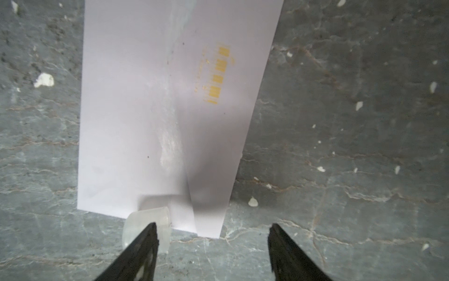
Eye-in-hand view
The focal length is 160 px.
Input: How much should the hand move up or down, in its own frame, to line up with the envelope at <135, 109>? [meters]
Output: The gripper should go 0.058 m up.
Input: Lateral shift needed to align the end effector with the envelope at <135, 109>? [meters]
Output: About 0.050 m to the left, I think.
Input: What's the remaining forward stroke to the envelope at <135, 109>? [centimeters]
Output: Approximately 3.9 cm.
